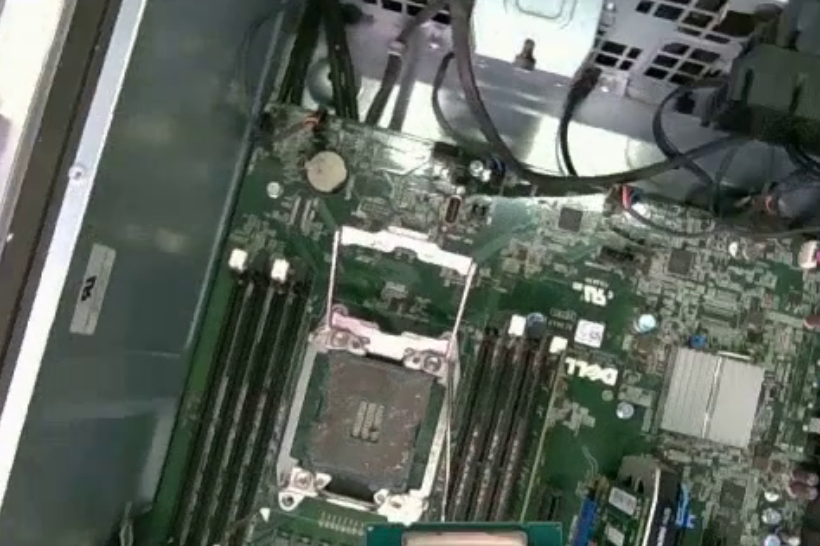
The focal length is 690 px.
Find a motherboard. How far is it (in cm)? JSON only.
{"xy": [435, 344], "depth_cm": 33.5}
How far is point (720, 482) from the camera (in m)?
0.34
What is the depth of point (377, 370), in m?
0.34
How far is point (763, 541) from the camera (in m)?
0.34
